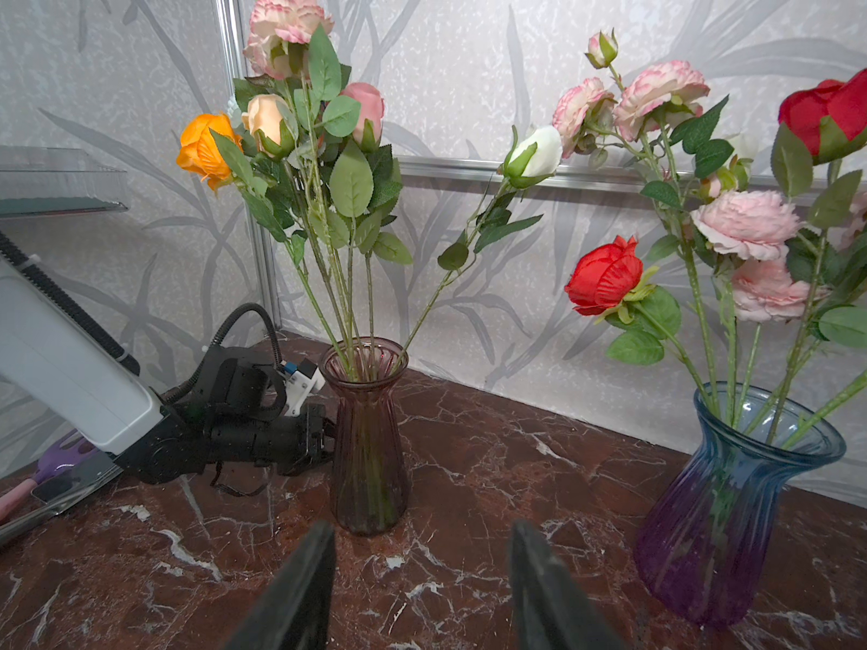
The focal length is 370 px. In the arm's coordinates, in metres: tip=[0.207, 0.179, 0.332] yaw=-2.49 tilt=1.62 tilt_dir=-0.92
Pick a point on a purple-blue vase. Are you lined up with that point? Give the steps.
Purple-blue vase: at (704, 535)
Spot straight below the gripper: below the picture
Error right in the picture: about 0.281 m
Error up in the picture: about 0.178 m
Picture right, in the arm's axes = (cos(yaw), sin(yaw)) = (cos(-2.49), sin(-2.49)) = (-0.795, -0.606)
Picture up, in the arm's axes = (-sin(yaw), cos(yaw)) = (0.606, -0.795)
Move = error right * picture right + error up * picture up = 0.281 * (-0.795, -0.606) + 0.178 * (0.606, -0.795) = (-0.116, -0.312) m
New position = tip + move = (0.207, 0.179) + (-0.116, -0.312) = (0.091, -0.133) m
Distance to move = sqrt((-0.116)^2 + (-0.312)^2) = 0.333 m
Lined up (within 0.02 m)? 0.333 >= 0.02, so no
